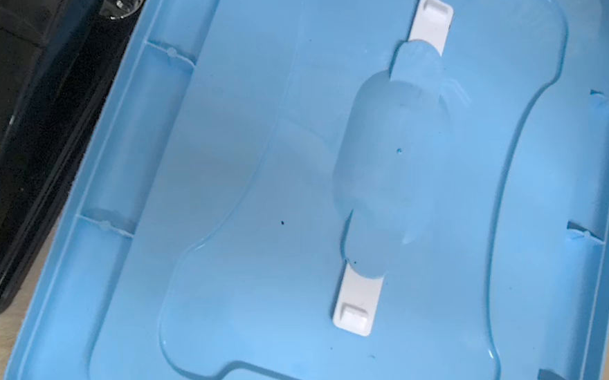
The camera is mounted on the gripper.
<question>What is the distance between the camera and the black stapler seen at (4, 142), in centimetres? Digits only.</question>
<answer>16</answer>
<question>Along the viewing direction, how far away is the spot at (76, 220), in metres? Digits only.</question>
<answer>0.19</answer>
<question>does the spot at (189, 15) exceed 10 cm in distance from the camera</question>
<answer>Yep.</answer>
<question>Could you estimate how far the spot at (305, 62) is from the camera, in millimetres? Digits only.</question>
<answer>229</answer>
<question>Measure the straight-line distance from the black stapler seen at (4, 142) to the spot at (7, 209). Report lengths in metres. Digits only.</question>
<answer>0.03</answer>
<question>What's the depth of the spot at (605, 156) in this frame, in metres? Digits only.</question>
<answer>0.26</answer>
